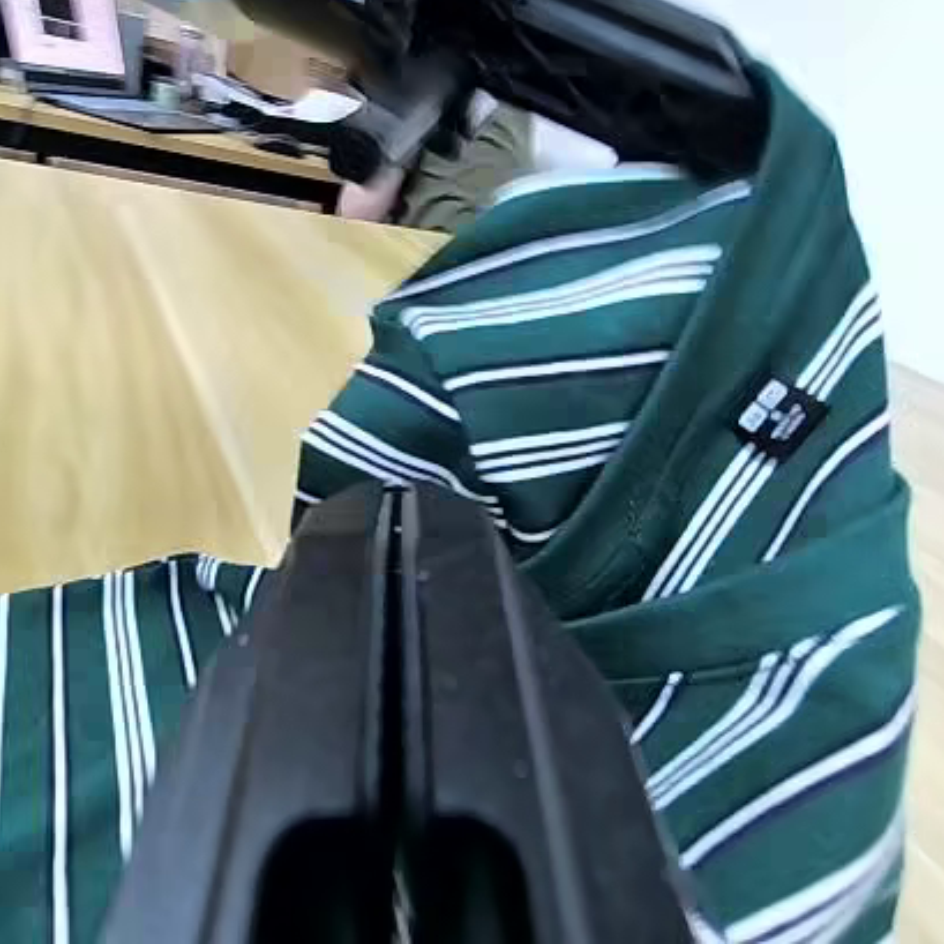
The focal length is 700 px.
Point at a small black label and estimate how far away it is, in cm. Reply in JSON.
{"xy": [778, 411], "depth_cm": 14.3}
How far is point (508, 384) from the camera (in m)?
0.144
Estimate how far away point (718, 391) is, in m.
0.144
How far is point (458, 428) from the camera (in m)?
0.145
